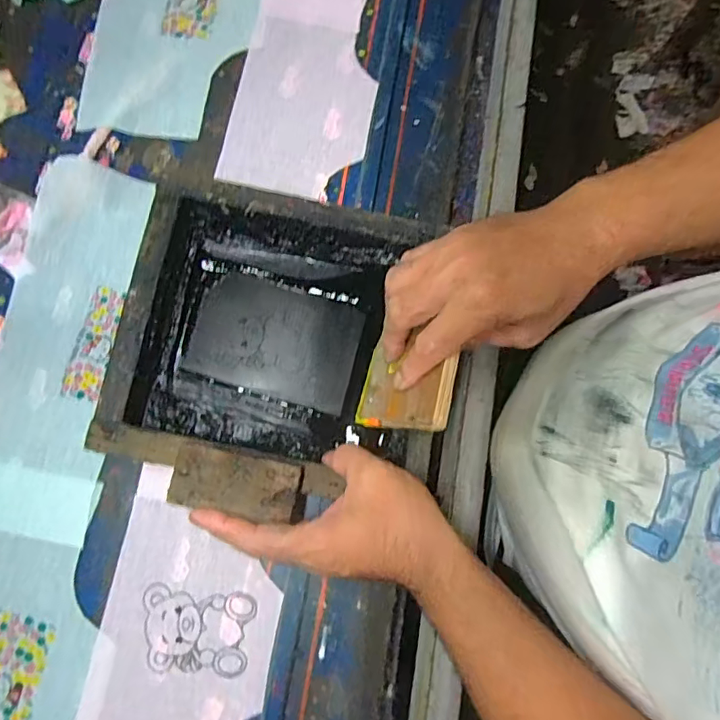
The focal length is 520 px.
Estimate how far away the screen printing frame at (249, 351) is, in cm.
42.9
